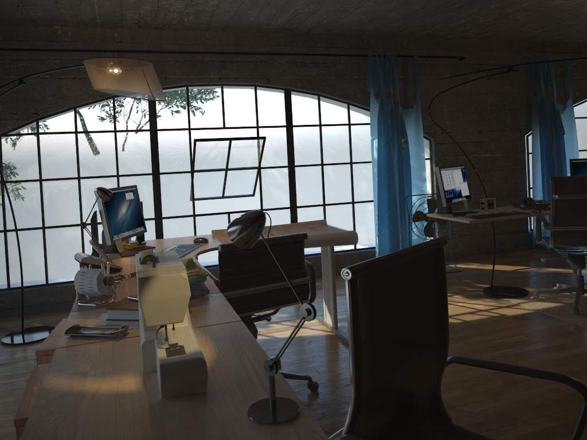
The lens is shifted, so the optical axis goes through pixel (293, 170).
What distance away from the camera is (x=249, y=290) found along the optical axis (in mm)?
2453

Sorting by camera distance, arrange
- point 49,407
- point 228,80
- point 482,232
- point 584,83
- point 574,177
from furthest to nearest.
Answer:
point 584,83 > point 482,232 > point 228,80 > point 574,177 > point 49,407

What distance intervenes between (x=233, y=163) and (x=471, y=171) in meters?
12.6

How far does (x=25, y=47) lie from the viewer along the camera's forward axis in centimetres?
440

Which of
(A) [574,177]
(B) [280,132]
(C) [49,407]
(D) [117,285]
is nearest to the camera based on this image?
(C) [49,407]

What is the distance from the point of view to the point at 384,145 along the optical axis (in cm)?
533

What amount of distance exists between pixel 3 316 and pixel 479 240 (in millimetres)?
4929

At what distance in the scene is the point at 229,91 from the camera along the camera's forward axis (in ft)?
62.9

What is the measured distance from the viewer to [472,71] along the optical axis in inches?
230

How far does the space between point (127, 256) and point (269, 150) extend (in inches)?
592

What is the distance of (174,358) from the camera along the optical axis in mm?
1123

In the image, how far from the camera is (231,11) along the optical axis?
428 centimetres

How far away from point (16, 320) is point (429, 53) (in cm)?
484

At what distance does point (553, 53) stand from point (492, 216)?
11.4ft

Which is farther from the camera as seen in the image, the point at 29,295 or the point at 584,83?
the point at 584,83

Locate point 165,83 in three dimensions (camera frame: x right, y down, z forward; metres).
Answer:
(-1.20, -0.83, 4.77)

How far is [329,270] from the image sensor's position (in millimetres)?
3582

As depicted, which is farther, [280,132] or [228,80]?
[280,132]

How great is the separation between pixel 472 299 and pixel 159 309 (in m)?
3.60

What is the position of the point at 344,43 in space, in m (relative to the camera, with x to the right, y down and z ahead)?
(0.53, -1.34, 5.34)

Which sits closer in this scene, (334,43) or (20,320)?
(20,320)

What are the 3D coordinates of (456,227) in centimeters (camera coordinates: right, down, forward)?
(187, 64, 579)

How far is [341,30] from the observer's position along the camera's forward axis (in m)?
5.11
